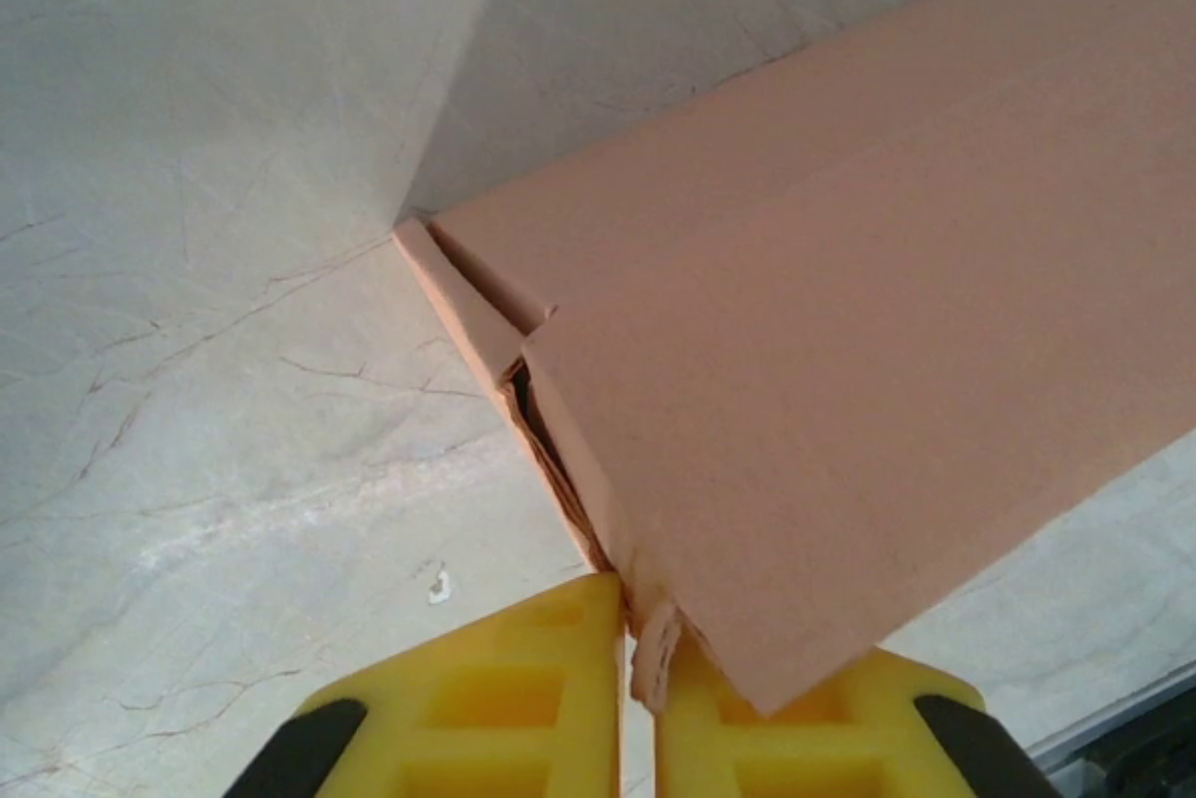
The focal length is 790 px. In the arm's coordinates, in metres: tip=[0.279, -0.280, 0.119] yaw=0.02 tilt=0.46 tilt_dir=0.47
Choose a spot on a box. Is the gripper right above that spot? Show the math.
Box: pixel (822, 331)
Where the gripper would land: (455, 372)
Error right in the picture ≈ 0.020 m
Error up in the picture ≈ 0.035 m
Picture right, in the arm's axes = (cos(yaw), sin(yaw)) = (cos(0.02), sin(0.02)) = (1.000, 0.020)
Picture up, in the arm's axes = (-sin(yaw), cos(yaw)) = (-0.020, 1.000)
Move = error right · picture right + error up · picture up = 0.020 · (1.000, 0.020) + 0.035 · (-0.020, 1.000) = (0.019, 0.035) m
Goal = tip + move = (0.279, -0.280) + (0.019, 0.035) = (0.298, -0.245) m
Distance to move = √(0.019² + 0.035²) = 0.040 m
Lined up (within 0.02 m)? 0.040 ≥ 0.02, so no
